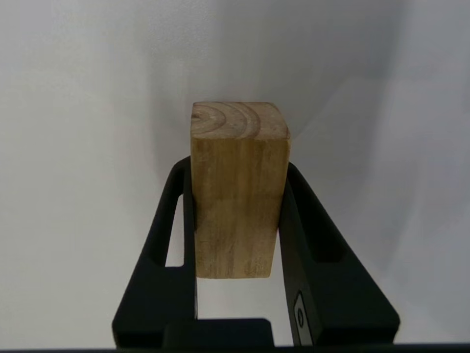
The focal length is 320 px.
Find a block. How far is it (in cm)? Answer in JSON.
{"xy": [238, 191], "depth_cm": 10.4}
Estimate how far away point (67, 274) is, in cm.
18.3
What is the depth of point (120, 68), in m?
0.118
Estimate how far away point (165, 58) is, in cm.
11.4
